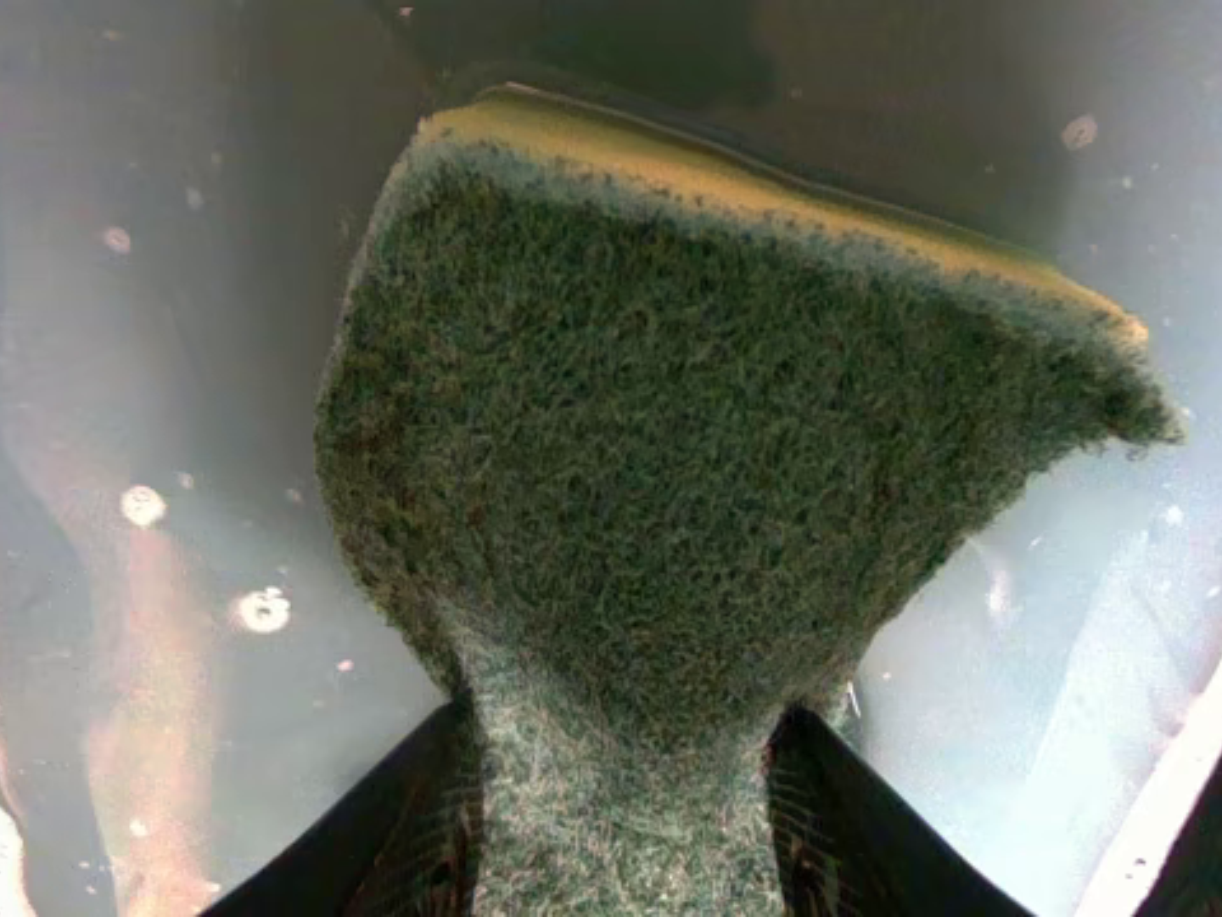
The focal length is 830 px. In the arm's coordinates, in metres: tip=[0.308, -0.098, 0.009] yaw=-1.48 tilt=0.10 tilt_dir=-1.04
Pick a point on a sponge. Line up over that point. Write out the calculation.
Sponge: pixel (706, 383)
Going straight down, the gripper lands at: (615, 752)
Gap right in the picture ≈ 0.007 m
Gap up in the picture ≈ 0.047 m
Picture right, in the arm's axes = (cos(yaw), sin(yaw)) = (cos(-1.48), sin(-1.48)) = (0.091, -0.996)
Picture up, in the arm's axes = (-sin(yaw), cos(yaw)) = (0.996, 0.091)
Move = gap right × picture right + gap up × picture up = 0.007 × (0.091, -0.996) + 0.047 × (0.996, 0.091) = (0.047, -0.003) m
New position = tip + move = (0.308, -0.098) + (0.047, -0.003) = (0.355, -0.101) m
Distance to move = √(0.047² + (-0.003)²) = 0.047 m
Lined up to begin with (within 0.02 m)? 0.047 ≥ 0.02, so no
